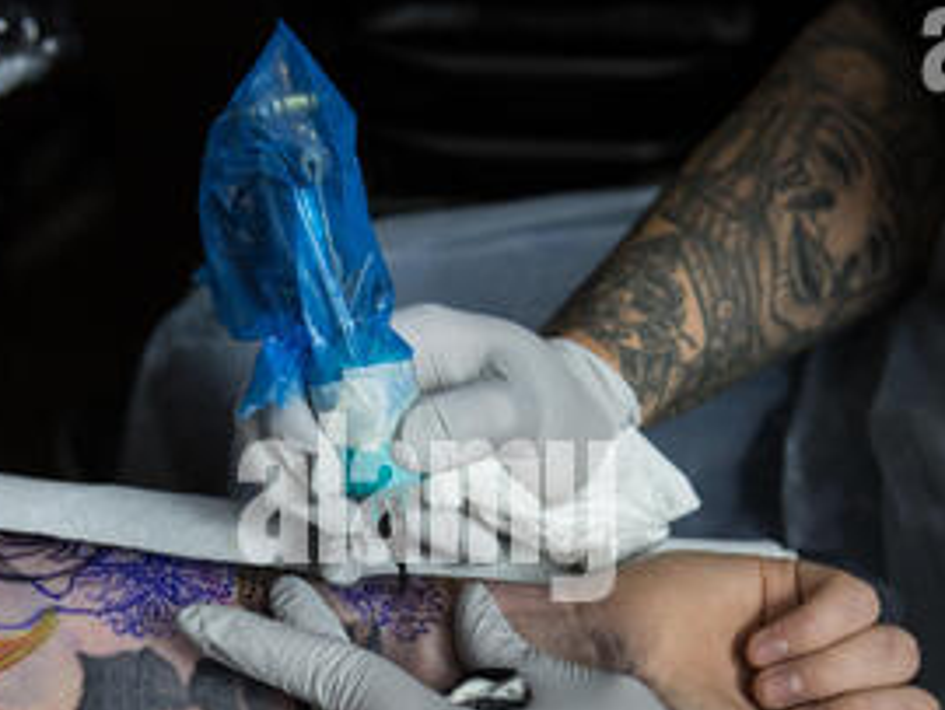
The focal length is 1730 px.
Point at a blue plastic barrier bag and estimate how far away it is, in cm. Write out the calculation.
Location: (306, 260)
Endpoints: (264, 50), (365, 494)
Span in the image = sqrt((365 - 264)^2 + (494 - 50)^2) = 455 px
Real span: about 14.6 cm
Distance from the camera = focal length * real span / span in the image = 1730 * 14.6 / 455 = 55.5 cm
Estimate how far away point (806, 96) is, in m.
0.737
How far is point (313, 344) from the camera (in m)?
0.560
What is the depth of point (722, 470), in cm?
75.6
